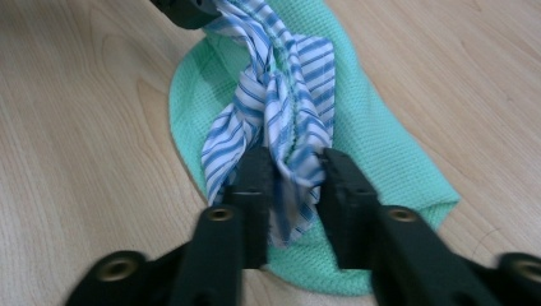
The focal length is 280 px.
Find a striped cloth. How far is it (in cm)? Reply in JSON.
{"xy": [277, 117], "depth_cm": 9.8}
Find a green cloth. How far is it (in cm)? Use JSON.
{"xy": [408, 181], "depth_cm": 14.3}
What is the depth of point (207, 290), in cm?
4.7
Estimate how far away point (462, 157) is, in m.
0.174
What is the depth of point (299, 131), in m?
0.099
